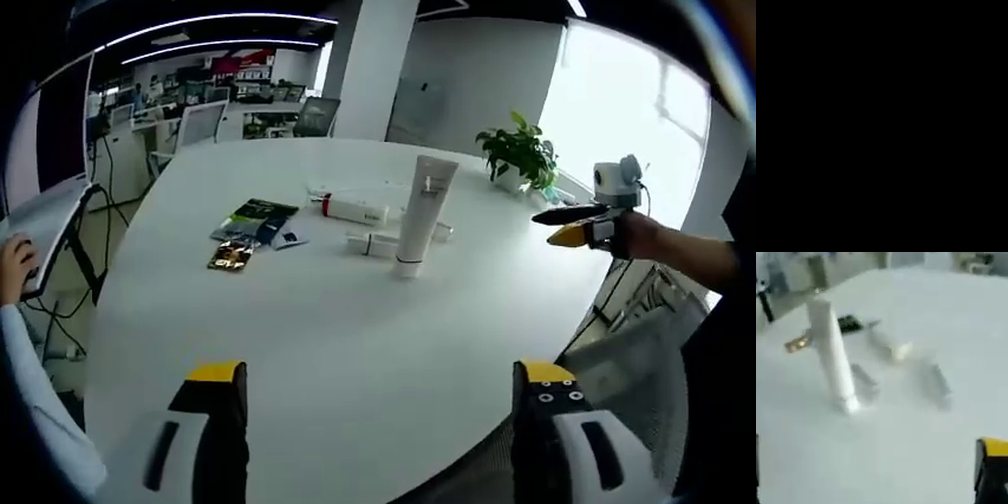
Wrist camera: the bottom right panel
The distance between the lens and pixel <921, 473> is 9.2 inches.
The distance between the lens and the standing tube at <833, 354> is 9.5 inches.
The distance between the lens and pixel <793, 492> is 8.6 inches.
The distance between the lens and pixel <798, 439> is 11.2 inches.
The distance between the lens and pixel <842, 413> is 12.6 inches.
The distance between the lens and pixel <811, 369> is 16.3 inches.
